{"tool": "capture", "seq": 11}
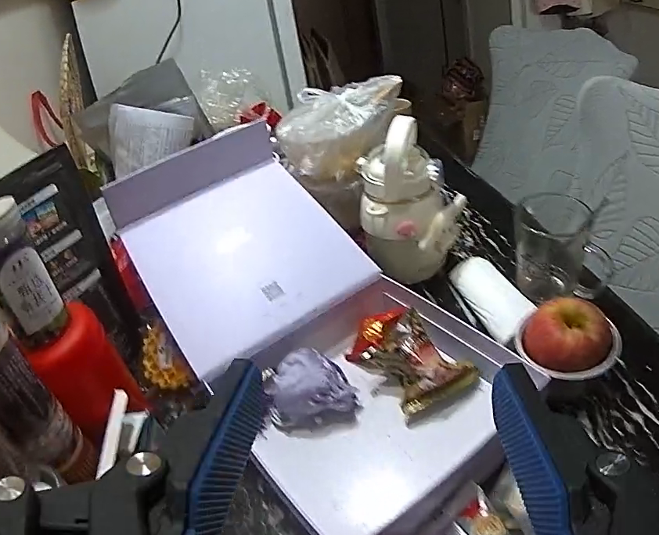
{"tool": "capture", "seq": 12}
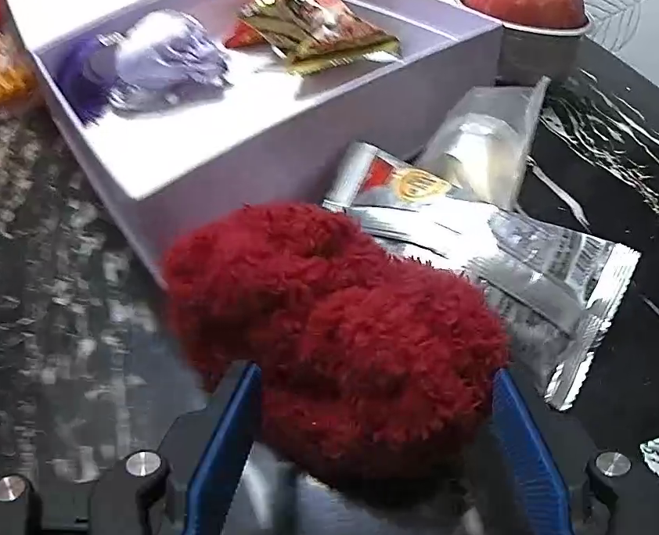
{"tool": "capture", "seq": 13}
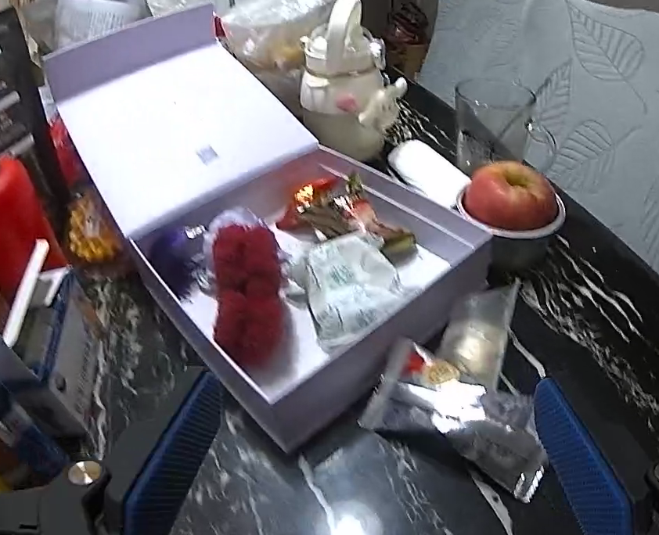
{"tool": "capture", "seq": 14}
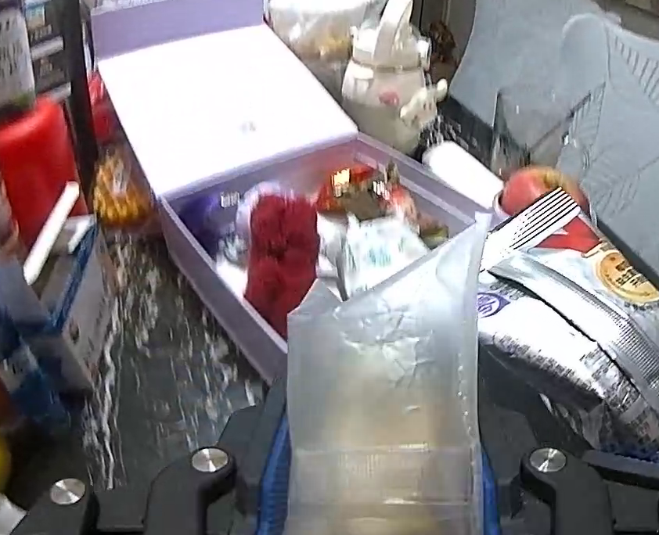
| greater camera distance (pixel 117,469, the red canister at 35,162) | The red canister at 35,162. |
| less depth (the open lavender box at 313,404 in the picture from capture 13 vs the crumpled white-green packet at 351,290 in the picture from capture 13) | The open lavender box. |
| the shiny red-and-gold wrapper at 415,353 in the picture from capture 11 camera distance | 41.8 cm. |
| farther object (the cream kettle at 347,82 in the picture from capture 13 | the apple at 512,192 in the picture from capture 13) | The cream kettle. |
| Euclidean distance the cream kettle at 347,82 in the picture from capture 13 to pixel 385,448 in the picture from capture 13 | 36.8 cm. |
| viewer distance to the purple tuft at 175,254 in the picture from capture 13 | 40.5 cm. |
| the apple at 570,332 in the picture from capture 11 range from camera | 36.1 cm. |
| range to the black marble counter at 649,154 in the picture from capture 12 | 24.4 cm. |
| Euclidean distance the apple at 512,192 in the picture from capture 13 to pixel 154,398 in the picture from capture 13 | 32.4 cm. |
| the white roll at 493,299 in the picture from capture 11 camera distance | 48.7 cm. |
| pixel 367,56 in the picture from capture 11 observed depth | 381.7 cm. |
